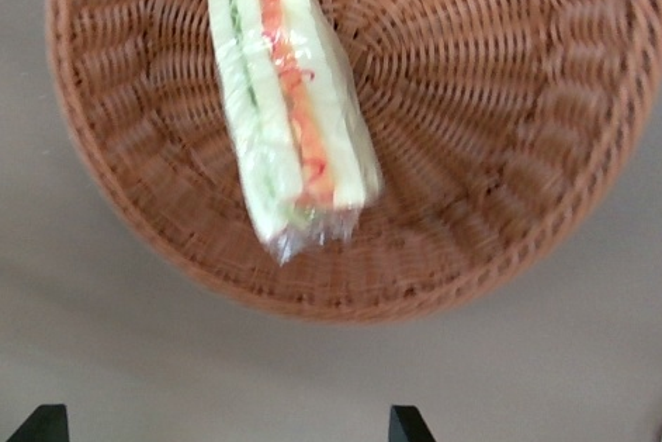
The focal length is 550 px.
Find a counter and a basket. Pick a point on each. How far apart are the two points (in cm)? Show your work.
Counter: pixel (243, 373), depth ~ 43.4 cm
Basket: pixel (495, 104), depth ~ 29.9 cm
Offset in the image plane ~ 23.3 cm
Depth offset = 43.4 - 29.9 = 13.5 cm
Straight-line distance = sqrt(offset in the image plane**2 + depth offset**2) = sqrt(23.3**2 + 13.5**2) = 26.9 cm
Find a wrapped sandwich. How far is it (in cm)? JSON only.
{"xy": [291, 90], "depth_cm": 23.2}
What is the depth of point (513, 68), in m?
0.289
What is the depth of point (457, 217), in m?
0.317
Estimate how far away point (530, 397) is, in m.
0.396
